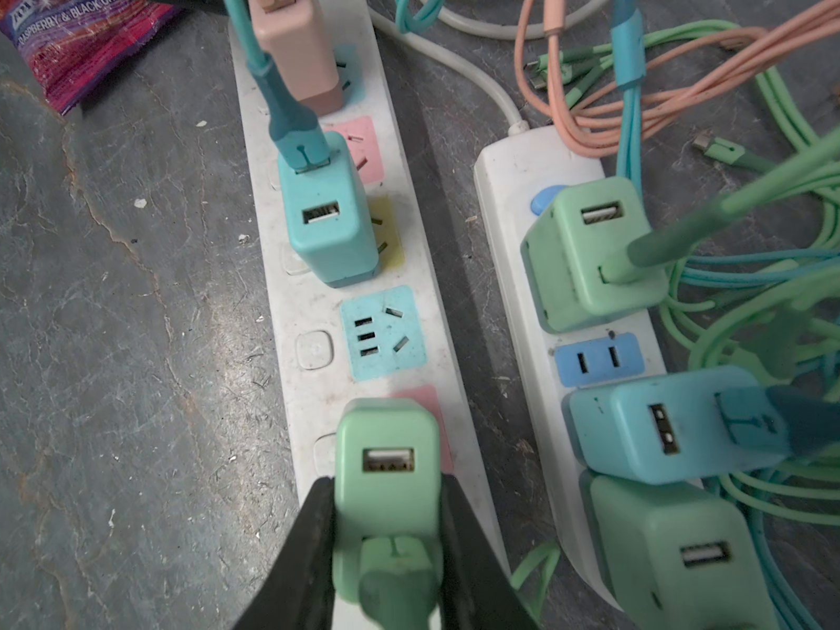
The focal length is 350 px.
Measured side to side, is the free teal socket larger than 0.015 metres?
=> yes
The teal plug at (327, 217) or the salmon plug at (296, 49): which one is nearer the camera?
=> the teal plug
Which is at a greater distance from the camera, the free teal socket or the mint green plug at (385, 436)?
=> the free teal socket
